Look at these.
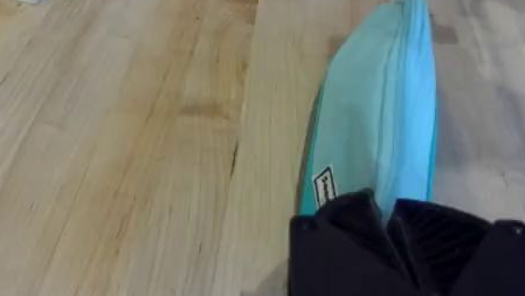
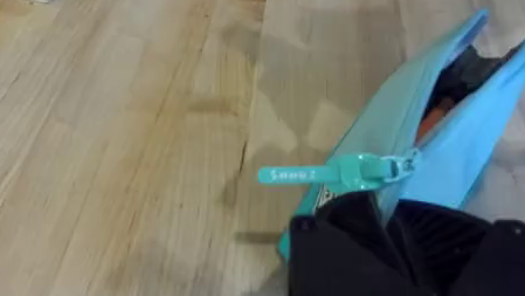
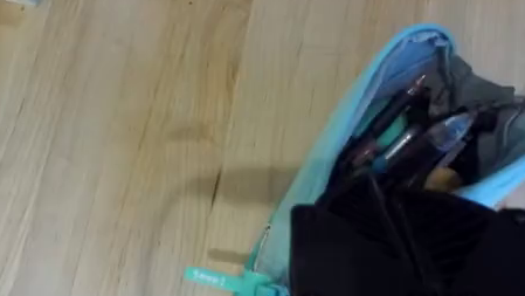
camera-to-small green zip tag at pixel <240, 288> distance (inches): 9
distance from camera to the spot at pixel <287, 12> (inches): 14
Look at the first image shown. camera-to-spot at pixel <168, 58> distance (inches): 14
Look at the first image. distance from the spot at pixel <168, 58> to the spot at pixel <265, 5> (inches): 5
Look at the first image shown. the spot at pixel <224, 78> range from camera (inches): 14
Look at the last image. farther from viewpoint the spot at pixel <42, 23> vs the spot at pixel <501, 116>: spot at pixel <42, 23>
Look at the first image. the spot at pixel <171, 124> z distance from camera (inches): 12
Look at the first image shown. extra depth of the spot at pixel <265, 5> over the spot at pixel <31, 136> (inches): 5
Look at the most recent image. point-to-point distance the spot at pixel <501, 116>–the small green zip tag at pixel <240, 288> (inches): 8
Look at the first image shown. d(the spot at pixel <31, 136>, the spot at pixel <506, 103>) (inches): 15
